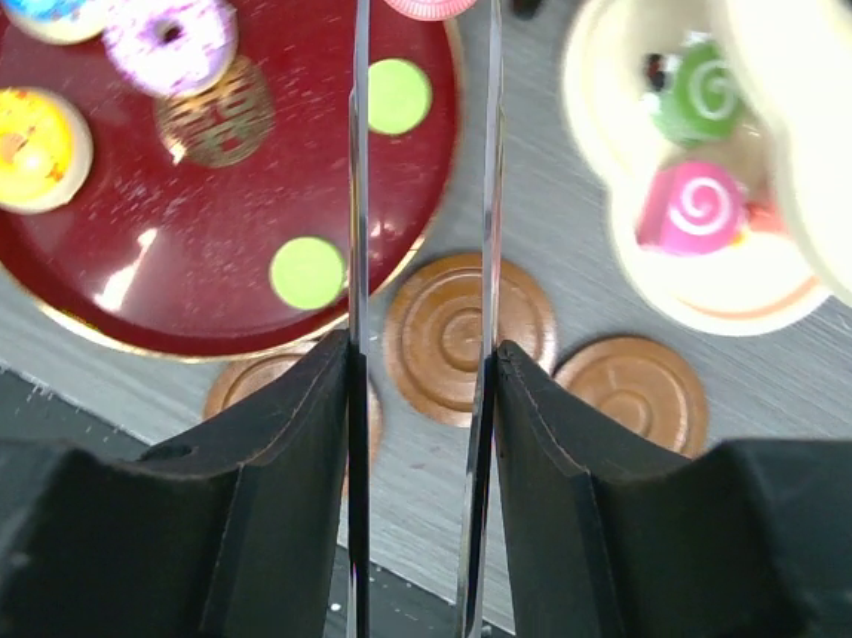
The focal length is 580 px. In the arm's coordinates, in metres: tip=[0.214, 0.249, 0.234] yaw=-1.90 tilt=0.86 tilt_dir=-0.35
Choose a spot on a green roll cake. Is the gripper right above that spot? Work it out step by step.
Green roll cake: pixel (693, 85)
Spot straight below the gripper: (417, 307)
Gap right in the picture ~ 0.159 m
Gap up in the picture ~ 0.131 m
Picture right, in the arm's axes = (cos(yaw), sin(yaw)) = (cos(-1.90), sin(-1.90)) = (-0.323, -0.946)
Picture up, in the arm's axes = (-sin(yaw), cos(yaw)) = (0.946, -0.323)
Move = gap right * picture right + gap up * picture up = 0.159 * (-0.323, -0.946) + 0.131 * (0.946, -0.323) = (0.073, -0.193) m
Goal = tip + move = (0.214, 0.249) + (0.073, -0.193) = (0.287, 0.056) m
Length of the move = sqrt(0.073**2 + (-0.193)**2) = 0.206 m
Lined up (within 0.02 m)? 0.206 >= 0.02, so no
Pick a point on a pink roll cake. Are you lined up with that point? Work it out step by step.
Pink roll cake: pixel (693, 208)
Spot straight below the gripper: (417, 307)
Gap right in the picture ~ 0.159 m
Gap up in the picture ~ 0.060 m
Picture right, in the arm's axes = (cos(yaw), sin(yaw)) = (cos(-1.90), sin(-1.90)) = (-0.323, -0.946)
Picture up, in the arm's axes = (-sin(yaw), cos(yaw)) = (0.946, -0.323)
Move = gap right * picture right + gap up * picture up = 0.159 * (-0.323, -0.946) + 0.060 * (0.946, -0.323) = (0.005, -0.170) m
Goal = tip + move = (0.214, 0.249) + (0.005, -0.170) = (0.219, 0.079) m
Length of the move = sqrt(0.005**2 + (-0.170)**2) = 0.170 m
Lined up (within 0.02 m)? 0.170 >= 0.02, so no
